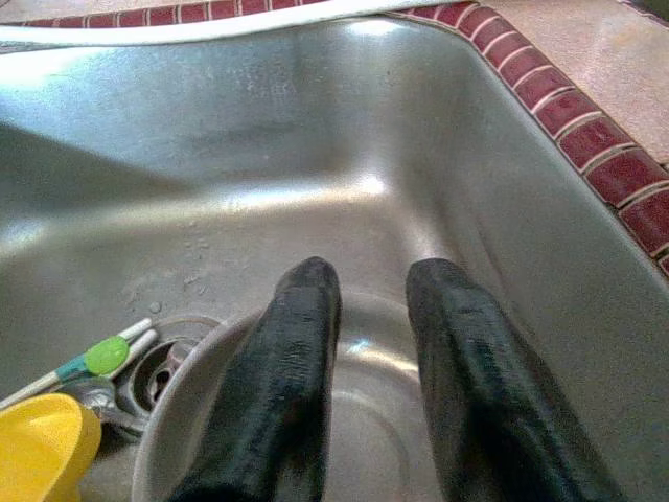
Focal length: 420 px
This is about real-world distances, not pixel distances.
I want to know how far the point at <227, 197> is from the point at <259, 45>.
12.7 centimeters.
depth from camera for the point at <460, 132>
23.7 centimeters.
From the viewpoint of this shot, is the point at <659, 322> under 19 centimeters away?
Yep.
